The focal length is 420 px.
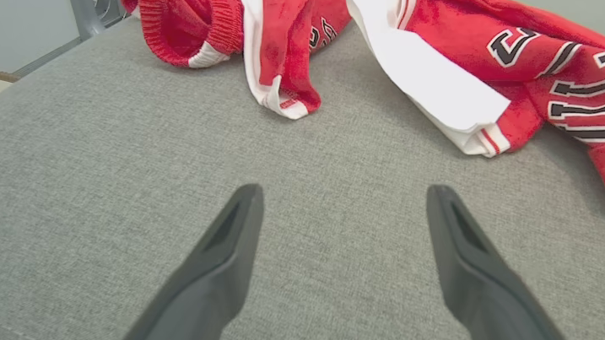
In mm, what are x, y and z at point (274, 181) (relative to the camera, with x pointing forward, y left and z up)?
(224, 15, -6)

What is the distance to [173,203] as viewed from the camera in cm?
21.3

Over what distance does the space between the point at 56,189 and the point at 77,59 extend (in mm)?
138

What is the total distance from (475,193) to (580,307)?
0.076m

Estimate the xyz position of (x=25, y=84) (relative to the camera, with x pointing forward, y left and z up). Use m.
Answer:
(0.291, 0.189, 0.058)

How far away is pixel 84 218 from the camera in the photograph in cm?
20.7

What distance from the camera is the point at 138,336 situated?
0.215 ft

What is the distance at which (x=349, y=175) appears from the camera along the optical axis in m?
0.229

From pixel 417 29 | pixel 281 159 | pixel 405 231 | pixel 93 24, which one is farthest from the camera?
pixel 93 24

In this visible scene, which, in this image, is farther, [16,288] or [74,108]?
[74,108]

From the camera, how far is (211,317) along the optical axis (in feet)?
0.246

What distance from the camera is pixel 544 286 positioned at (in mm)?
191

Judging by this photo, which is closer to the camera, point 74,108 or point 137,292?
point 137,292

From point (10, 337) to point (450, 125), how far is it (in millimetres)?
242

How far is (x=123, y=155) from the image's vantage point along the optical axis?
233 millimetres

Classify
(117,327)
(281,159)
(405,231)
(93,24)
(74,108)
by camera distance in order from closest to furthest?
(117,327) → (405,231) → (281,159) → (74,108) → (93,24)

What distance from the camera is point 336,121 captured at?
260 millimetres

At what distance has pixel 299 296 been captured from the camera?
0.609 ft

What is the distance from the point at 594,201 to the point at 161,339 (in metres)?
0.254

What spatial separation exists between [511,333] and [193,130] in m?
0.213

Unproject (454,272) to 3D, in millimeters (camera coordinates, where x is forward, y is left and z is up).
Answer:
(82, -31, -21)

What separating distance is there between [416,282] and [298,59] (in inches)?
5.93

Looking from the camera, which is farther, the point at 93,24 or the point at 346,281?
the point at 93,24
